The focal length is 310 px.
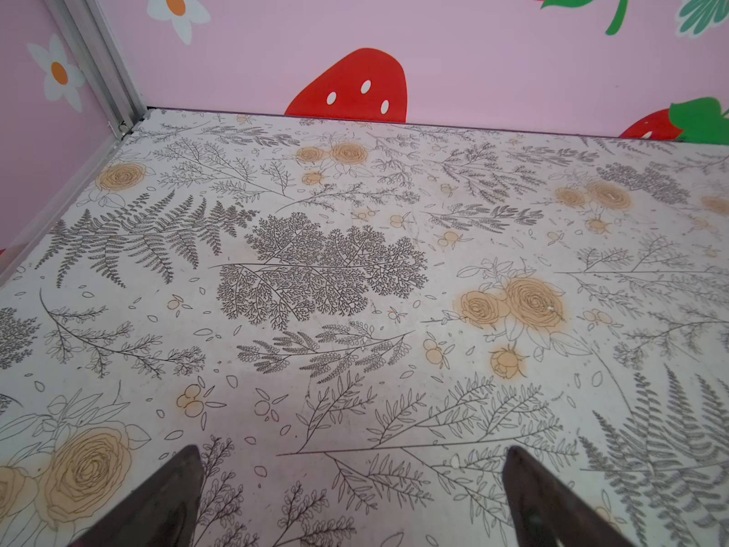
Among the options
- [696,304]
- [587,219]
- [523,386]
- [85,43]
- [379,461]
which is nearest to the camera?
[379,461]

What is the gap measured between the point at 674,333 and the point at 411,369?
187mm

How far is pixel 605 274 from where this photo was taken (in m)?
0.243

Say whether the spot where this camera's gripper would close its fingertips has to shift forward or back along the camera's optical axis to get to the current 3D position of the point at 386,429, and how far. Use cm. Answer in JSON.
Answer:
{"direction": "forward", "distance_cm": 7.2}

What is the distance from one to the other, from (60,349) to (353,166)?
26.1 centimetres

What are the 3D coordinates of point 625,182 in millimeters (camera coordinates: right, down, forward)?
(268, -87, 326)

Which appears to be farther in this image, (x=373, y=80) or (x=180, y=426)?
(x=373, y=80)

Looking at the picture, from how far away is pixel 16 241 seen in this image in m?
0.270

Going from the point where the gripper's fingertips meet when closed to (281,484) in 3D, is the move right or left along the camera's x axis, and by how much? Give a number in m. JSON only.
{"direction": "left", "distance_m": 0.037}

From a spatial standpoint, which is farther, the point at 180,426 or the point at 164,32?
the point at 164,32

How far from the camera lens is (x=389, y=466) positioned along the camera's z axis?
15.4 centimetres

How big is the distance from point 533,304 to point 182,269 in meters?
0.255

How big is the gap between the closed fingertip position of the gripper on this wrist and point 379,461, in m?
0.073

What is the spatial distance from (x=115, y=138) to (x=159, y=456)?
0.390 meters

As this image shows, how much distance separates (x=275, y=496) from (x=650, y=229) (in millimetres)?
356

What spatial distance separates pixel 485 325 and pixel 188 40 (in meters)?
0.416

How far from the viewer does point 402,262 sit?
23.7 cm

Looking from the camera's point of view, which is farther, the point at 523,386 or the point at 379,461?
the point at 523,386

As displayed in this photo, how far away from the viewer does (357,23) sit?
1.109 feet

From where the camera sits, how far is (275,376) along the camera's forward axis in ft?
0.582

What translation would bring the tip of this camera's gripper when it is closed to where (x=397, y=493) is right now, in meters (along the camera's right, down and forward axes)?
(0.020, 0.047, 0.055)

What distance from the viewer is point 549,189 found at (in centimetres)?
30.8

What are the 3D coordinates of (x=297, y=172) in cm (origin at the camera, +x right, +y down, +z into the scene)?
(-6.6, -9.2, 30.1)

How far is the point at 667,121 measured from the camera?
410 millimetres

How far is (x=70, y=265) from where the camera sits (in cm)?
21.7

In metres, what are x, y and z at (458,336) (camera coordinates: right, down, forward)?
(0.061, 0.039, 0.201)

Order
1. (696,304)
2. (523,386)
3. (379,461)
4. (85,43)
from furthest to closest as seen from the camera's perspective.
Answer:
(85,43)
(696,304)
(523,386)
(379,461)
